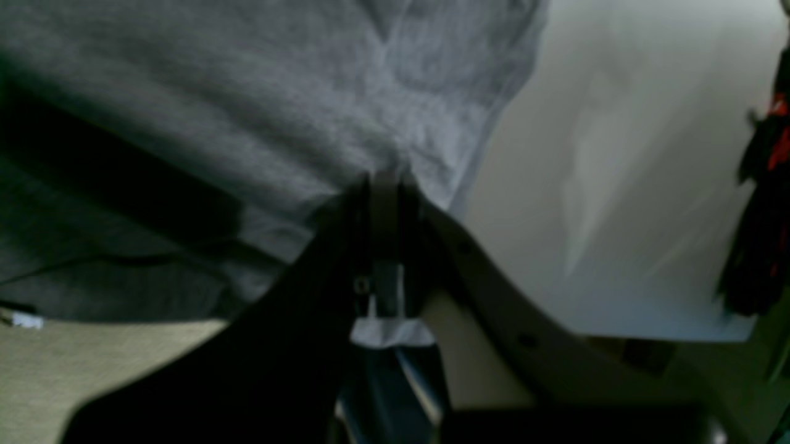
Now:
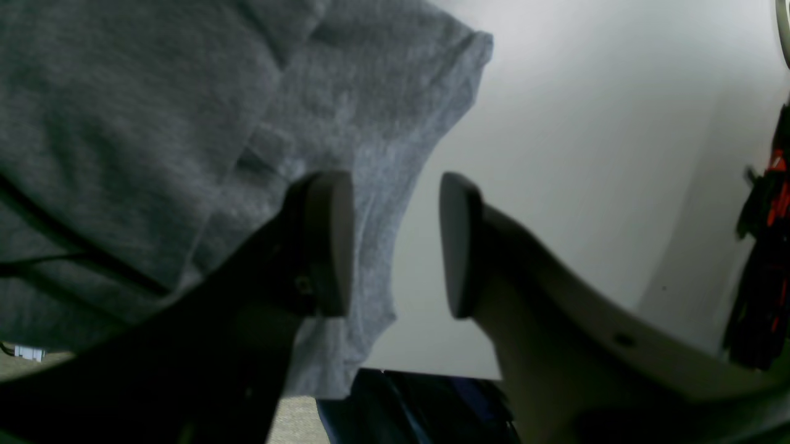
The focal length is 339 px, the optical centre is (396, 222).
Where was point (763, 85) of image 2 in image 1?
[770, 19]
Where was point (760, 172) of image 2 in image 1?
[762, 116]
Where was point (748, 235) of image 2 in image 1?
[748, 180]
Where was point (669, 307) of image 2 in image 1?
[666, 257]
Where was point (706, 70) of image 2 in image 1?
[713, 3]
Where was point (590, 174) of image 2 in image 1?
[588, 123]
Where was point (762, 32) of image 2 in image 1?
out of view
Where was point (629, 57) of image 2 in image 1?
out of view
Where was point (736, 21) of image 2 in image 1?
out of view
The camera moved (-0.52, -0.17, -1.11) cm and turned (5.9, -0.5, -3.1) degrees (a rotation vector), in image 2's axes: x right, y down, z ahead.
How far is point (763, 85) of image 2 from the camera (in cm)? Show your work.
In image 1: (770, 19)
Lens distortion: too large to triangulate
Estimated depth ≈ 38.4 cm
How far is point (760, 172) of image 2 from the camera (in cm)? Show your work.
In image 1: (762, 116)
Lens distortion: too large to triangulate
Estimated depth ≈ 42.0 cm
